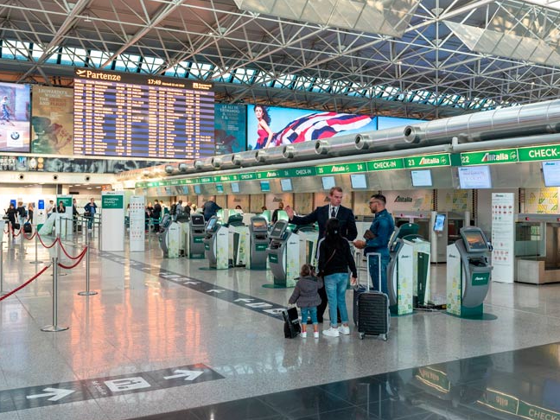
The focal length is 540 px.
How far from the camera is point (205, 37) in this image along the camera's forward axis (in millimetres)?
26787

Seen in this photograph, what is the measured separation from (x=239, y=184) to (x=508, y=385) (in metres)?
17.0

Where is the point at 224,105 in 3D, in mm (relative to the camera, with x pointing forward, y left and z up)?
(34582, 3574, 6725)

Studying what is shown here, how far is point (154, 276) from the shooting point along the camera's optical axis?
1140 centimetres

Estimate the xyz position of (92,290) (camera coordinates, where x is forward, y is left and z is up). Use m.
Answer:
(9.40, 3.25, -1.40)

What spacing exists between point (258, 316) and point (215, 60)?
27.3 m

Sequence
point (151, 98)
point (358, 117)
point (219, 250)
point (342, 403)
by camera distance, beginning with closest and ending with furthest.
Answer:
point (342, 403), point (219, 250), point (151, 98), point (358, 117)

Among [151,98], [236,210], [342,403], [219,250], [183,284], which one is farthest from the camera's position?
[151,98]

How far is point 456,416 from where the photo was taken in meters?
3.82

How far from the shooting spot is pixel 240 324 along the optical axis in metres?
6.86

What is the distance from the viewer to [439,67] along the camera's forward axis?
29.1 m

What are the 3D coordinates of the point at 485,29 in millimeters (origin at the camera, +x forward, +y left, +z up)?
(19396, -7337, 6445)

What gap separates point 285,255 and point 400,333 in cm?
378

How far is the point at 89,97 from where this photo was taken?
24.6 m

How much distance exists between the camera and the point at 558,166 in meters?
10.1

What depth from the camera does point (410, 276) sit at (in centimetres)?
771

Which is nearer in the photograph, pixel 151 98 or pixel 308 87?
pixel 151 98

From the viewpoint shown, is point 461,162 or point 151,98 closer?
point 461,162

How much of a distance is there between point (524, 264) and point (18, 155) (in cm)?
2579

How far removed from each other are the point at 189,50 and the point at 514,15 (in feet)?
50.9

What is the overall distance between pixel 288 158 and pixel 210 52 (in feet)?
53.3

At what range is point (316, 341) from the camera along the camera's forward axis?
604cm

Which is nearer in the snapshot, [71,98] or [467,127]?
[467,127]
